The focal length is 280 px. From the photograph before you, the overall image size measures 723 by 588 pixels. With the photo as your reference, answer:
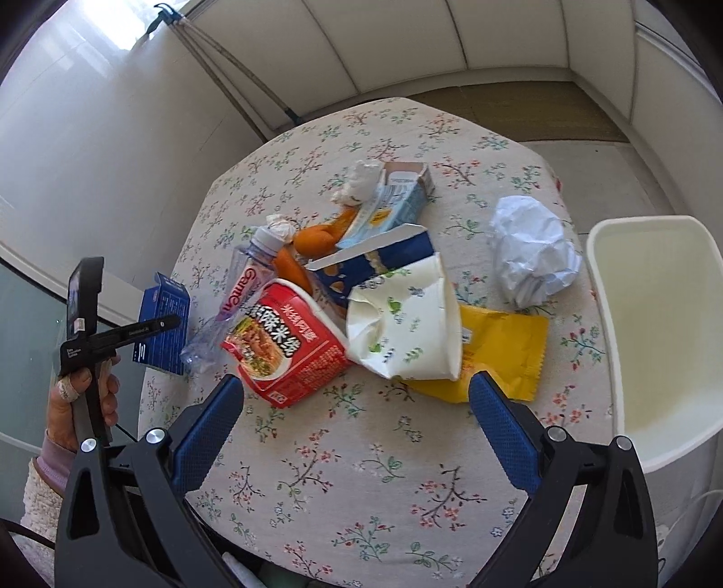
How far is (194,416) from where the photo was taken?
0.074m

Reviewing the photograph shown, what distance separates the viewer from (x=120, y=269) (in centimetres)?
46.1

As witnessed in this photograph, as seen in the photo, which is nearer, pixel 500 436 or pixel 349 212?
pixel 500 436

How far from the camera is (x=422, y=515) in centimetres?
16.6

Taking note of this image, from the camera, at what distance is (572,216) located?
0.440 m

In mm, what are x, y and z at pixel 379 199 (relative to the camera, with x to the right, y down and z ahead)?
(24, -102, 273)

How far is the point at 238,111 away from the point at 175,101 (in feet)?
0.854

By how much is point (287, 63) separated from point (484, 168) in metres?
0.885

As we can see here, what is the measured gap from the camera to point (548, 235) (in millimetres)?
152

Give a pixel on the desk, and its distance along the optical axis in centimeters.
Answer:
(362, 489), 19.4 centimeters

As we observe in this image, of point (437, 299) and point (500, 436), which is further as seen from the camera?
point (437, 299)

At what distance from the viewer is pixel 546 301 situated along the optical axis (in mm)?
189

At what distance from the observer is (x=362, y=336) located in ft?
0.675

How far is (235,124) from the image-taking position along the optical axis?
0.752 metres

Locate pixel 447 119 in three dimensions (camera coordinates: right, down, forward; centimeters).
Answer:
(13.3, -26.4, 33.1)

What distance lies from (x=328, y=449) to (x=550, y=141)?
0.829 metres

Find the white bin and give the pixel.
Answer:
(651, 344)

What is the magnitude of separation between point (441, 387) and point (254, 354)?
0.511 ft
